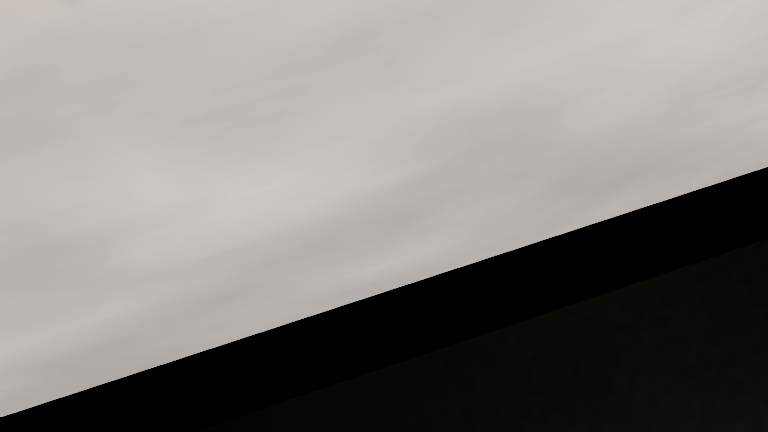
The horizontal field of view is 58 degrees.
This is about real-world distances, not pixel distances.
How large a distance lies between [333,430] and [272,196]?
2.658 feet

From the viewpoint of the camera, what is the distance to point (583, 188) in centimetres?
206.5

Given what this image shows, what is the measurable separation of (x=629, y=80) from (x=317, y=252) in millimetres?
887

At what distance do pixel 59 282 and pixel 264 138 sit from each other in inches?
24.64

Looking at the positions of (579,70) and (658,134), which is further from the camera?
(658,134)

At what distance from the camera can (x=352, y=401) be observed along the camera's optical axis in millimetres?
2043

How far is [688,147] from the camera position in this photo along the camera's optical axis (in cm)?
204.9

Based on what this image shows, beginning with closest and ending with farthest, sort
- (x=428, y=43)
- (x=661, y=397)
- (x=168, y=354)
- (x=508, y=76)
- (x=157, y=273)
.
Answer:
(x=428, y=43), (x=508, y=76), (x=157, y=273), (x=661, y=397), (x=168, y=354)

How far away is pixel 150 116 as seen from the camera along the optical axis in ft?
3.935

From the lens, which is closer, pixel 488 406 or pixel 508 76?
pixel 508 76

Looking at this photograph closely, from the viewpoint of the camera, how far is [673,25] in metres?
1.469

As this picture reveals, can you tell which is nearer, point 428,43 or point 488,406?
point 428,43

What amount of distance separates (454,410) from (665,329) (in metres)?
0.679

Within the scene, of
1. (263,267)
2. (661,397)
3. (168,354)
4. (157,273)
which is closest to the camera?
(157,273)

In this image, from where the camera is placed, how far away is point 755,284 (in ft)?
7.007

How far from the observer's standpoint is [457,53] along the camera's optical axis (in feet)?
4.325

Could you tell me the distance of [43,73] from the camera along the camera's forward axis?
3.423 ft

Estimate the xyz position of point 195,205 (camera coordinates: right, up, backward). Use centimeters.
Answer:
(-40.0, 2.2, -148.3)

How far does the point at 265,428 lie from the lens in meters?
2.022

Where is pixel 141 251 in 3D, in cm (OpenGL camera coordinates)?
(-54.7, -8.0, -157.6)

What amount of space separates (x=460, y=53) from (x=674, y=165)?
111.2 centimetres

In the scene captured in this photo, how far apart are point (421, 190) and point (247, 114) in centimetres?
59.7

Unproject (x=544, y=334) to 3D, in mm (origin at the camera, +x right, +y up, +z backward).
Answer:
(483, -356, -2102)
